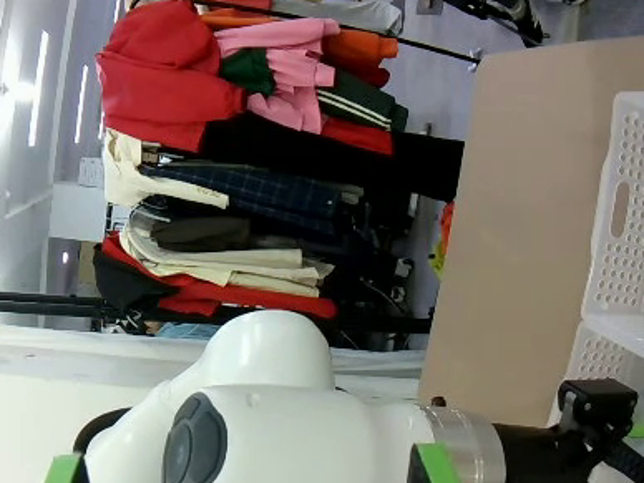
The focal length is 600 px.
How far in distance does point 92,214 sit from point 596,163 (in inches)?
186.41

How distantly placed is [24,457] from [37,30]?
325.1 cm

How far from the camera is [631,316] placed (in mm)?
524

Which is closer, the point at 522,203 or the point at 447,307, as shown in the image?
the point at 522,203

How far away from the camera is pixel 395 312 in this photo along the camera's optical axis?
2.735m

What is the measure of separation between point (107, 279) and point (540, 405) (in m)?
1.505

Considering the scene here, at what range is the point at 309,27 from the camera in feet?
5.612

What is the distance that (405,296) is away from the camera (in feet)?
9.952

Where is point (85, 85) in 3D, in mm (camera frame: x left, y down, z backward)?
(2092, -1447, -5027)

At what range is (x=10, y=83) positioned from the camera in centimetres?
343.5

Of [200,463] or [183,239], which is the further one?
[183,239]

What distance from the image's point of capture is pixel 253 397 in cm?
28.9

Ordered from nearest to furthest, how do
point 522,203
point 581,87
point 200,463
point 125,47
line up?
point 200,463, point 581,87, point 522,203, point 125,47

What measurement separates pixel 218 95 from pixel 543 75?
1092mm

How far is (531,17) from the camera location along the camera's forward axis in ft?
5.737

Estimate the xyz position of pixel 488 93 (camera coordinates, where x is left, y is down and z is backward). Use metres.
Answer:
(-0.251, -0.221, -0.861)

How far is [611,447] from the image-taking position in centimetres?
37.1

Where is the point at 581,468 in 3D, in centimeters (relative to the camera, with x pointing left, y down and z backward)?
(-17.3, 14.2, -34.8)

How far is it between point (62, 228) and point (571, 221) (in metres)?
4.772

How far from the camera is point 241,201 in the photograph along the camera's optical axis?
1.796 metres

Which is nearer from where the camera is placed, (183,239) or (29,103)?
(183,239)

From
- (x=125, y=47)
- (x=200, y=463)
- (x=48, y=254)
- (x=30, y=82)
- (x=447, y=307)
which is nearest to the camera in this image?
(x=200, y=463)

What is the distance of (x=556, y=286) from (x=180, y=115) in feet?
4.195
